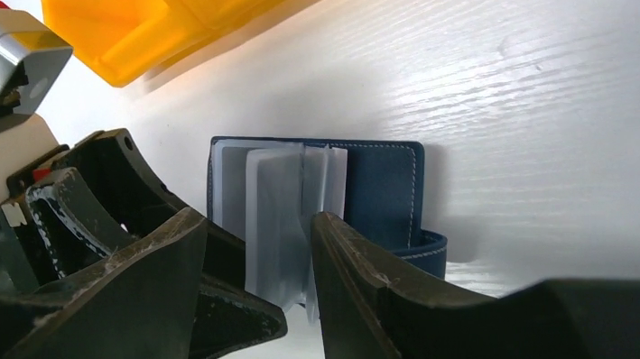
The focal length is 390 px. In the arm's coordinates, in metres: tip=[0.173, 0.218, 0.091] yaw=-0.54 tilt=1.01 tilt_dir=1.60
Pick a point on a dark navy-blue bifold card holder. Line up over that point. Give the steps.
Dark navy-blue bifold card holder: pixel (384, 170)
Spot straight below the gripper: (356, 198)
Offset right in the image ≈ 0.015 m
Offset up in the image ≈ 0.016 m
Image right, in the arm's axes = (cos(yaw), sin(yaw)) = (cos(-0.54), sin(-0.54)) = (0.858, -0.514)
Image up, in the arm's axes = (-sin(yaw), cos(yaw)) = (0.514, 0.858)
Move = offset right · image right + offset up · image up = 0.015 · (0.858, -0.514) + 0.016 · (0.514, 0.858) = (0.021, 0.006) m
New position = tip + move = (0.173, 0.218) + (0.021, 0.006) = (0.194, 0.224) m
Length of the move = √(0.021² + 0.006²) = 0.022 m
Lined up before moving (within 0.02 m)? 0.022 ≥ 0.02, so no
